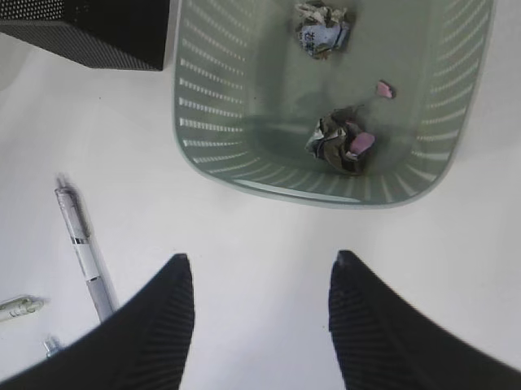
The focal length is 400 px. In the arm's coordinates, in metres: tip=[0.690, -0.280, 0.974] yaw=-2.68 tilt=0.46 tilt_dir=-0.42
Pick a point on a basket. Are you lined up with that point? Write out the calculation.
Basket: pixel (326, 191)
Where the gripper would land: (325, 196)
Error right in the picture ≈ 0.008 m
Error up in the picture ≈ 0.011 m
Picture right, in the arm's axes = (cos(yaw), sin(yaw)) = (cos(-2.68), sin(-2.68)) = (-0.895, -0.445)
Picture up, in the arm's axes = (-sin(yaw), cos(yaw)) = (0.445, -0.895)
Move = error right × picture right + error up × picture up = 0.008 × (-0.895, -0.445) + 0.011 × (0.445, -0.895) = (-0.002, -0.013) m
Target = tip + move = (0.690, -0.280) + (-0.002, -0.013) = (0.688, -0.293) m
Distance to move = √((-0.002)² + (-0.013)²) = 0.013 m
Lined up (within 0.02 m)? 0.013 < 0.02, so yes
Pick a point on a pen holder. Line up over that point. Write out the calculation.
Pen holder: pixel (89, 28)
Where the gripper would land: (325, 196)
Error right in the picture ≈ -0.134 m
Error up in the picture ≈ 0.108 m
Picture right, in the arm's axes = (cos(yaw), sin(yaw)) = (cos(-2.68), sin(-2.68)) = (-0.895, -0.445)
Picture up, in the arm's axes = (-sin(yaw), cos(yaw)) = (0.445, -0.895)
Move = error right × picture right + error up × picture up = -0.134 × (-0.895, -0.445) + 0.108 × (0.445, -0.895) = (0.168, -0.037) m
Target = tip + move = (0.690, -0.280) + (0.168, -0.037) = (0.858, -0.317) m
Distance to move = √(0.168² + (-0.037)²) = 0.172 m
Lined up before the move (within 0.02 m)? 0.172 ≥ 0.02, so no
